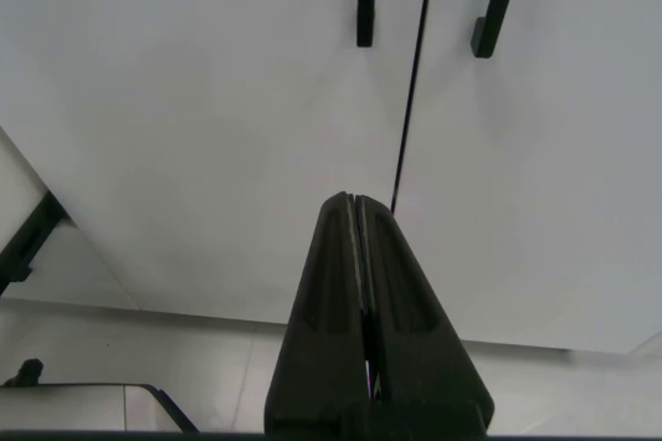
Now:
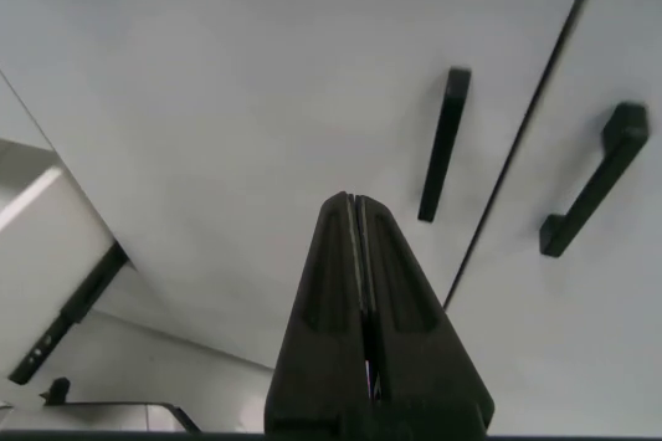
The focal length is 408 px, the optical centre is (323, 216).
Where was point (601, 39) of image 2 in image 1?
out of view
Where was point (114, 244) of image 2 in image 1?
[46, 194]
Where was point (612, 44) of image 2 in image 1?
out of view
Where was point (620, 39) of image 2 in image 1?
out of view
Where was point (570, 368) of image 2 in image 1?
[520, 219]
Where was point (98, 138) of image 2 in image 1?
[10, 43]
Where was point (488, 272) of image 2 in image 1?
[432, 113]
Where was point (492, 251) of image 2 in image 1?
[432, 82]
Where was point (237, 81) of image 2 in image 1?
out of view
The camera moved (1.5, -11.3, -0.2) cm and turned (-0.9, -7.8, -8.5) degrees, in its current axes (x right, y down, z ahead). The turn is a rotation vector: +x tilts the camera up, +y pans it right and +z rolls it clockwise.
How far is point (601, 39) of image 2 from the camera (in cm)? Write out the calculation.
Match in image 1: out of view, so can't triangulate
Depth by eye ≈ 17.6 cm
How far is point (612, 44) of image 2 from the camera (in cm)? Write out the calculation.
Match in image 1: out of view, so can't triangulate
Depth by eye ≈ 17.6 cm
